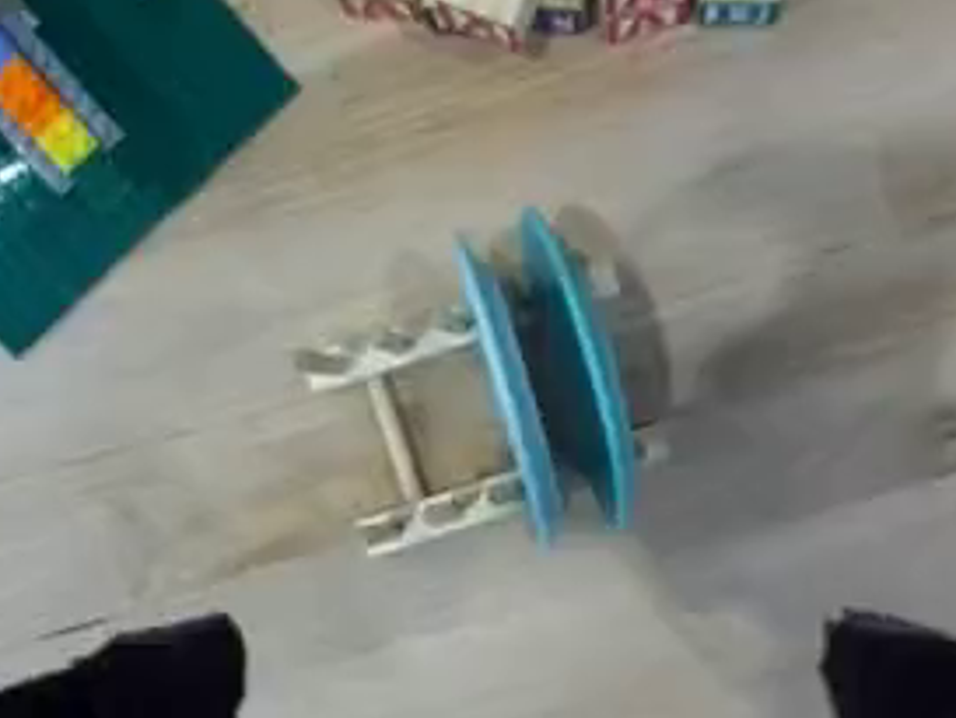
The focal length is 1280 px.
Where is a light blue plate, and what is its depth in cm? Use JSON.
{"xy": [481, 288], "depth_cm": 40.6}
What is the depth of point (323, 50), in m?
0.501
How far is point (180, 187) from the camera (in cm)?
50.9
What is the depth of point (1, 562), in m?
0.532
